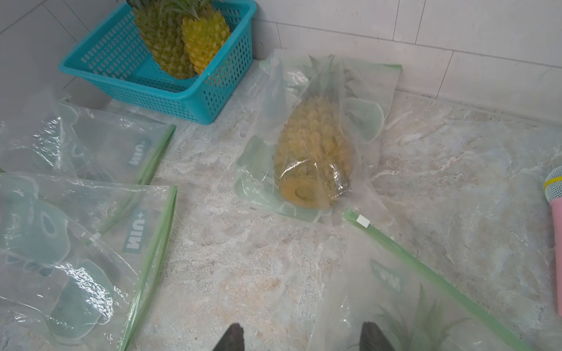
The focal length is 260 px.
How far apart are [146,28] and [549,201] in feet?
2.294

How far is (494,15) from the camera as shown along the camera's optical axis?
13.10 inches

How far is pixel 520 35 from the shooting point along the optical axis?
334 millimetres

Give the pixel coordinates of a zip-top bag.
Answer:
[394,326]

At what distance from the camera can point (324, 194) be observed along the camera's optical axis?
0.326 meters

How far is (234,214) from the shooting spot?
1.411 ft

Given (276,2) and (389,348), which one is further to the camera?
(276,2)

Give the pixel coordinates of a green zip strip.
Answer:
(442,290)

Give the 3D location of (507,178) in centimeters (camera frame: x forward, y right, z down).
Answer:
(35.2, 33.4, 0.4)

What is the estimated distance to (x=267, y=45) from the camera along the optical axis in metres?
0.561

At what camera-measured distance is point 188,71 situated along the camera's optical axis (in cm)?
60.0

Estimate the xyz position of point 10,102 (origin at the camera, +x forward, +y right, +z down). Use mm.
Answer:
(580, -547, -137)

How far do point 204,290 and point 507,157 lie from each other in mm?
493

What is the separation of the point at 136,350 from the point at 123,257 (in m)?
0.136

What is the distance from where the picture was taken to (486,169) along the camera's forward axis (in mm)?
366

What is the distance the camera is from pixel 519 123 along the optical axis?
15.30 inches

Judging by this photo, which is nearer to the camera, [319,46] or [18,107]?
[319,46]

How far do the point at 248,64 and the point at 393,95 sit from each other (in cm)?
31.5

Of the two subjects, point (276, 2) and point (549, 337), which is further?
point (276, 2)
